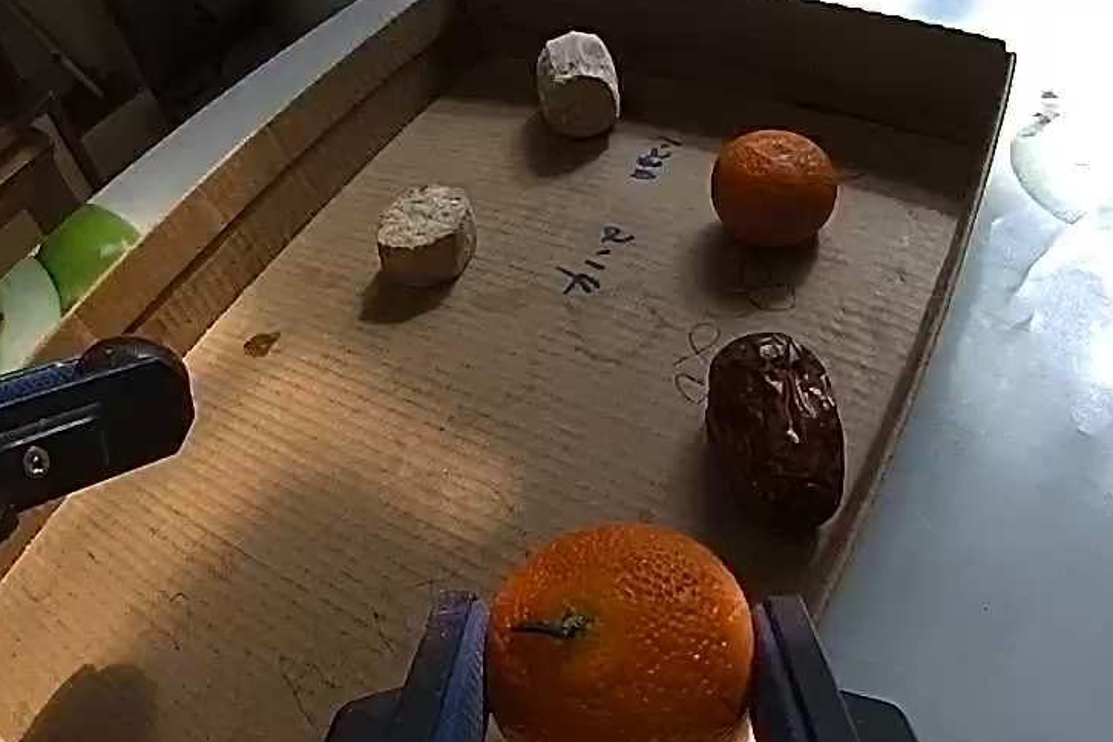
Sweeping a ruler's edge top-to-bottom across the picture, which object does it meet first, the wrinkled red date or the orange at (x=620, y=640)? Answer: the wrinkled red date
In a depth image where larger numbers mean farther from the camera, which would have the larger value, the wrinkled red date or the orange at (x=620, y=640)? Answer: the wrinkled red date
